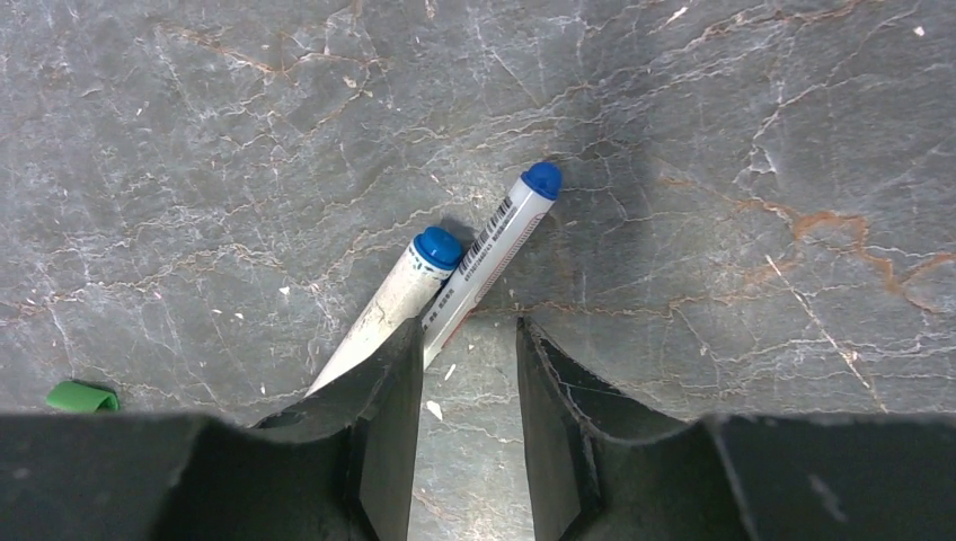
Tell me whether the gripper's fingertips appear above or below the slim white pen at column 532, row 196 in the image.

below

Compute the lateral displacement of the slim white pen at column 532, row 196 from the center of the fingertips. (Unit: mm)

17 millimeters to the right

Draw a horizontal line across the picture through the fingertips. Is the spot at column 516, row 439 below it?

yes

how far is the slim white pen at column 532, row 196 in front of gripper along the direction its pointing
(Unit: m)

0.017 meters

